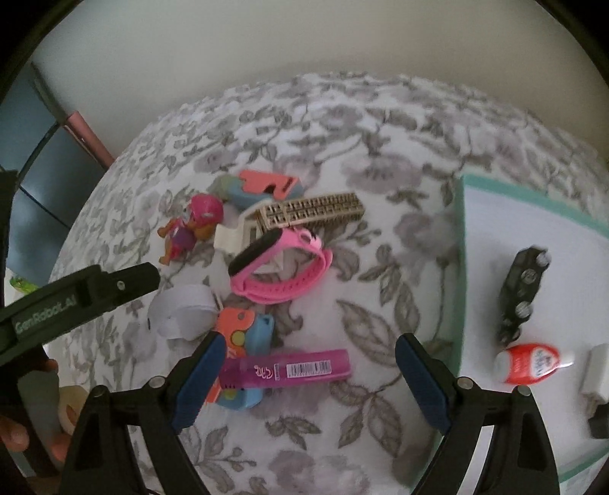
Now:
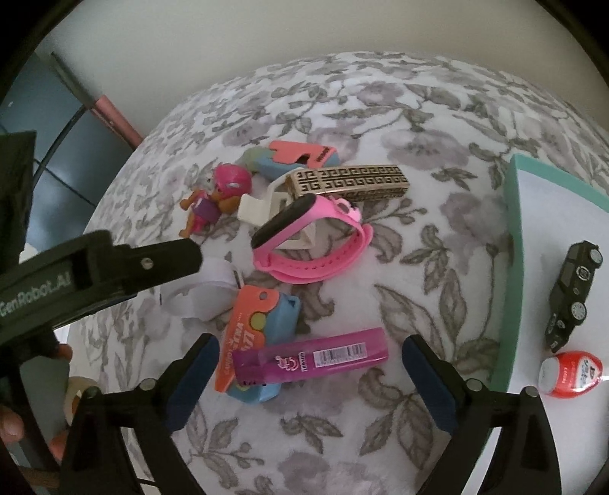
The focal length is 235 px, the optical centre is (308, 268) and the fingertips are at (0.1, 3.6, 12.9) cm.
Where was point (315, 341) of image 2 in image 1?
[288, 353]
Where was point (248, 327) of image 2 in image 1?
[230, 343]
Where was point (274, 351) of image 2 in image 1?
[253, 362]
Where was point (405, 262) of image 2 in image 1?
[362, 279]
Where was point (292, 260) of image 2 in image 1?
[264, 283]
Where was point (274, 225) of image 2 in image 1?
[247, 256]
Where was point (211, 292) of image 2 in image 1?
[195, 315]
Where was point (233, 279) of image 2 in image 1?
[213, 302]
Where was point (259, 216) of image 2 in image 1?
[232, 244]
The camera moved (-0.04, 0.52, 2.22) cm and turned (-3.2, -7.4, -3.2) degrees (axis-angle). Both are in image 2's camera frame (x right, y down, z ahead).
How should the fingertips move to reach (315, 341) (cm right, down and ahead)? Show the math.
In image 1: (288, 353)
Lens distortion: small
With the camera's turn undone = (288, 353) rotated by (3.2, 7.4, 3.2) degrees = (314, 338)
Disparity in y = 338 - 341 = -3 px, too small to triangulate
Estimated depth ≈ 11.6 cm
Right of the camera ≈ 0.4 cm
Down from the camera ≈ 3.8 cm
Offset = (right, down, depth) - fingertips = (0.4, 3.8, 11.6) - (0.1, 3.6, 12.9) = (0.3, 0.2, -1.3) cm
Would closing now pinch that exact spot? yes
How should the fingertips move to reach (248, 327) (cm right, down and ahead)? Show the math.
In image 1: (230, 343)
Lens distortion: too large to triangulate
Estimated depth ≈ 12.9 cm
Right of the camera ≈ -3.5 cm
Down from the camera ≈ 3.4 cm
Offset = (right, down, depth) - fingertips = (-3.5, 3.4, 12.9) - (0.1, 3.6, 12.9) = (-3.6, -0.2, 0.0) cm
Would closing now pinch that exact spot? maybe
